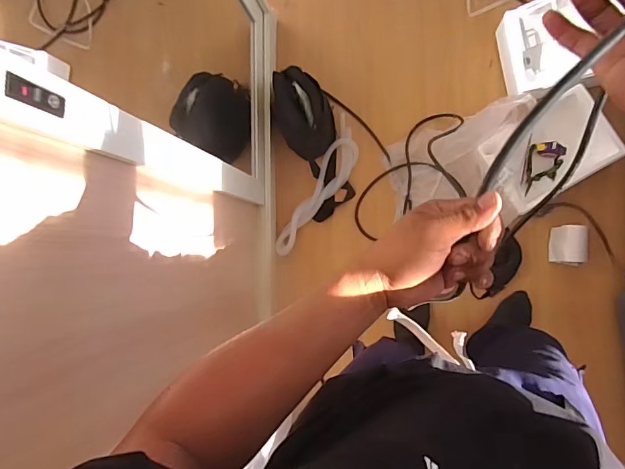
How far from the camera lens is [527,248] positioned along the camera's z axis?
1257mm

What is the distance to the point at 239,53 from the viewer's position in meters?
1.46

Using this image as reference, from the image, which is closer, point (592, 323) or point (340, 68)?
point (592, 323)

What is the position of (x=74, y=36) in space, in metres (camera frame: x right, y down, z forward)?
(-0.848, -0.708, 1.578)

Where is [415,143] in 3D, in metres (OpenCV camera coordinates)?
(0.320, -0.283, 1.319)

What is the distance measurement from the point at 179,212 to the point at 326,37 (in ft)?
2.92

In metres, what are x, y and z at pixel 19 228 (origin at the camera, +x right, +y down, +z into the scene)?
(-0.335, -0.007, 0.508)

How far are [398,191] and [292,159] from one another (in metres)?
0.35

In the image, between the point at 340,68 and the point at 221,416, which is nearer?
the point at 221,416

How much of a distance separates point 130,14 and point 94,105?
1.19 m

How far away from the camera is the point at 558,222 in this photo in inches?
48.55

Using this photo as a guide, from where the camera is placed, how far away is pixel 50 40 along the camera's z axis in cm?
158.6

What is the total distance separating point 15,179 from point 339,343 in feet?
1.35

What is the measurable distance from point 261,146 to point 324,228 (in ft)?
1.06

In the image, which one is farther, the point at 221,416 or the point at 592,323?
the point at 592,323

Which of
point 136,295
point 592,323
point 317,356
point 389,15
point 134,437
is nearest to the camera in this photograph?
point 134,437

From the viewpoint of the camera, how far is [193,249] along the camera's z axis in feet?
3.07

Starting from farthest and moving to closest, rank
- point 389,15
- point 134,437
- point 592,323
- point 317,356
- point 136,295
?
point 389,15 > point 592,323 > point 136,295 > point 317,356 > point 134,437

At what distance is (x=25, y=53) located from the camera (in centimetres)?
142.9

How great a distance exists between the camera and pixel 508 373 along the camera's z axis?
1.777 feet

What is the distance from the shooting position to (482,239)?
1.123 feet

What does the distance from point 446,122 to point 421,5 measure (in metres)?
0.41

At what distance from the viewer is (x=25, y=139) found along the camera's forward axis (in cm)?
51.1
